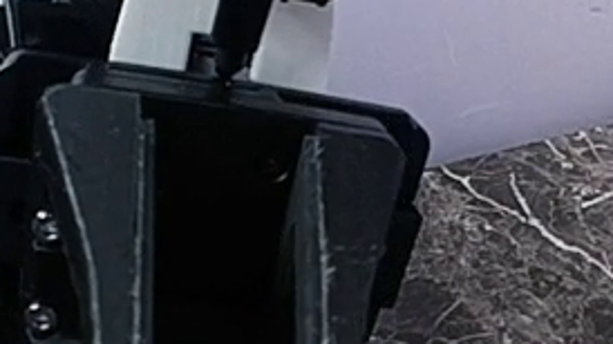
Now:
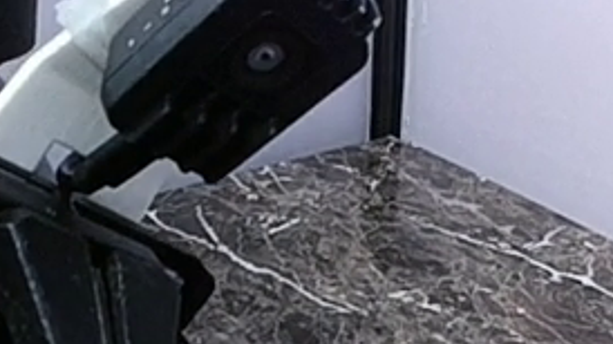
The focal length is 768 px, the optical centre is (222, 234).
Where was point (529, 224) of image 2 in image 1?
out of view
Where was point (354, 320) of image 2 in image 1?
out of view
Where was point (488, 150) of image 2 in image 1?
out of view
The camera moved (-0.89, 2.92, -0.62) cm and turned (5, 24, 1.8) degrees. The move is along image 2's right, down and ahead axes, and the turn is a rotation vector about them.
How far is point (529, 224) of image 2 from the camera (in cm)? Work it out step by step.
Same point in image 1: out of view, so can't triangulate
Depth by eye ~ 69.5 cm
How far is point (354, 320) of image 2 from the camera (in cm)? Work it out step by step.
Same point in image 1: out of view, so can't triangulate
Depth by eye ~ 56.3 cm
